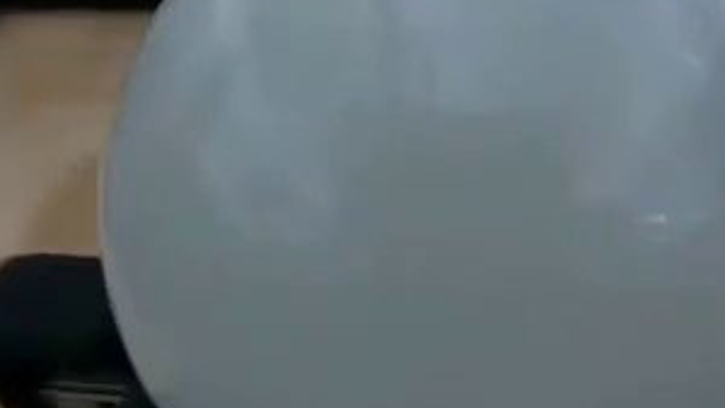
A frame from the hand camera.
Q: distance camera the spot at (332, 387)
A: ~2.2 inches
Q: At what distance from the camera does the spot at (153, 344) appear?
A: ~2.5 inches
Q: From this vantage point, how far off is the spot at (286, 155)?
A: ~2.3 inches
